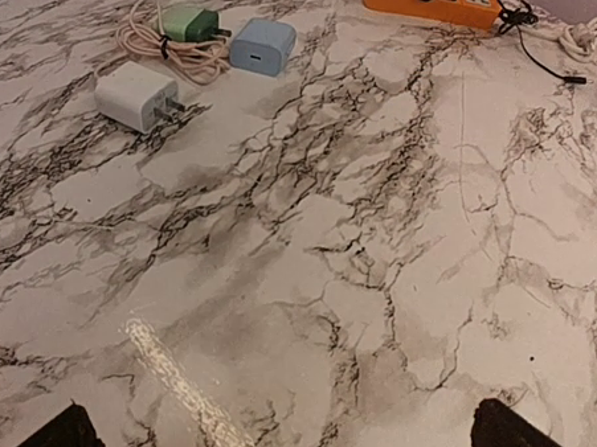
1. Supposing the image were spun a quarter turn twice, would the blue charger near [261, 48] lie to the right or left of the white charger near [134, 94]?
left
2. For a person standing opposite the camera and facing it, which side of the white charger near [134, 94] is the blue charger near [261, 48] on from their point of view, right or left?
left
